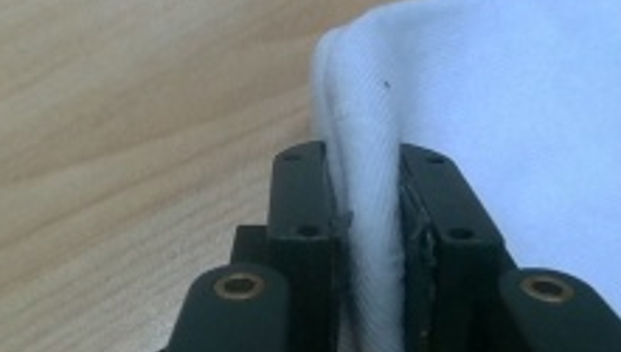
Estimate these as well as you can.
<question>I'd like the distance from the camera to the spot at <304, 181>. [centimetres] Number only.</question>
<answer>9.4</answer>
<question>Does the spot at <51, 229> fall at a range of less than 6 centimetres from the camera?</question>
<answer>no</answer>
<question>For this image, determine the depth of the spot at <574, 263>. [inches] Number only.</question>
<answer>4.1</answer>
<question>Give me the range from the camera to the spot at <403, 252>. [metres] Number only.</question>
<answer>0.092</answer>
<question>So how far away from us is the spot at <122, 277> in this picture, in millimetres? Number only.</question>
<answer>120</answer>
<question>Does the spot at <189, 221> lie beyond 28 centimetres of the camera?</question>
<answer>no</answer>
